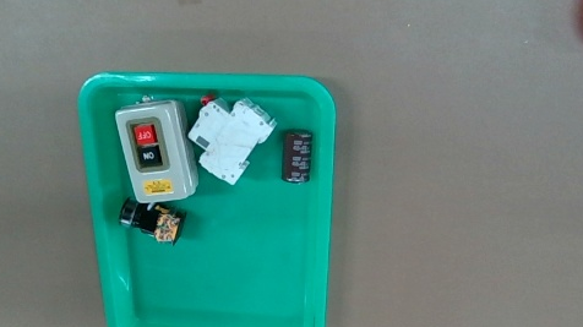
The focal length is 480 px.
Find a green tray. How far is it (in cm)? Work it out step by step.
Position in the image: (238, 293)
Opposite edges: (92, 215), (330, 220)
Size in pixels = sqrt((330 - 92)^2 + (220 - 215)^2) = 238 px
Physical size ≈ 26.1 cm
Depth = focal length * physical size / size in pixels = 480 * 26.1 / 238 = 52.6 cm
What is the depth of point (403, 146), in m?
0.490
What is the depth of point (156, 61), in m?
0.487
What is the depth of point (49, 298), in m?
0.610
